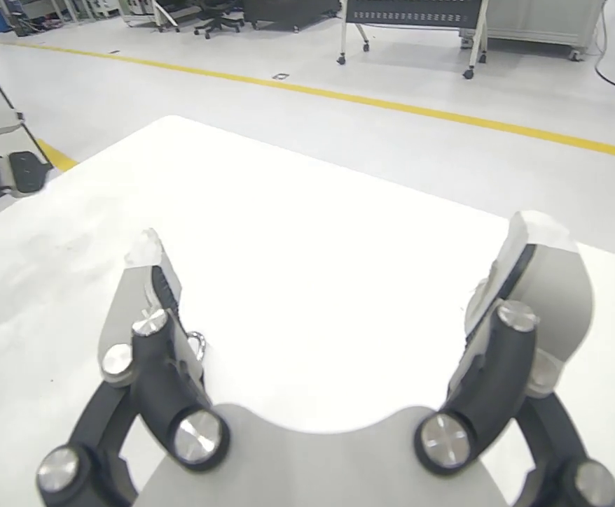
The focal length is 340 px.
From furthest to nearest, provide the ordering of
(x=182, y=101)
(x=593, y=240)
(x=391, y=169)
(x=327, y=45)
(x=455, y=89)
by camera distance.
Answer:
(x=327, y=45)
(x=182, y=101)
(x=455, y=89)
(x=391, y=169)
(x=593, y=240)

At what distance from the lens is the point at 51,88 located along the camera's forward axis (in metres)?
3.196

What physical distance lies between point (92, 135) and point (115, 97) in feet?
2.455

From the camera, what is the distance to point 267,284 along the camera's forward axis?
397 mm

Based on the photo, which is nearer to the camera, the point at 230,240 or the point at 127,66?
the point at 230,240

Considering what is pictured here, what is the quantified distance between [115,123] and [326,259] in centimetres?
267.4

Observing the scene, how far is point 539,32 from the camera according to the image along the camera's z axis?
2247 millimetres

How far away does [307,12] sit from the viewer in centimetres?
376.0

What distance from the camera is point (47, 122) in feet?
8.312

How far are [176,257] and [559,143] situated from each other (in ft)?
6.342

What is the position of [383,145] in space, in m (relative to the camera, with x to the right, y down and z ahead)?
(0.425, -0.606, 1.788)

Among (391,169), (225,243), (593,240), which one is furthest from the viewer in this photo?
(391,169)

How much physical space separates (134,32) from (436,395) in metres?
6.150

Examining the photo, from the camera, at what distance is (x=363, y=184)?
0.490 m

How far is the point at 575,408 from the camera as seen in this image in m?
0.270

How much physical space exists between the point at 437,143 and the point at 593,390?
66.26 inches

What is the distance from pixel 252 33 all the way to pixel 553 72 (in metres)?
3.436

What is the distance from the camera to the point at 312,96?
7.710ft

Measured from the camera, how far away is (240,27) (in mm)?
4266

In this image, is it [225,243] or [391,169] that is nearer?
[225,243]

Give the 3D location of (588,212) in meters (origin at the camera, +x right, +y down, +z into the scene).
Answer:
(1.118, -0.159, 1.269)

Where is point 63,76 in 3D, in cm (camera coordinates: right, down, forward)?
(-277.8, -198.9, 341.8)

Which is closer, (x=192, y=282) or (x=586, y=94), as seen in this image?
(x=192, y=282)
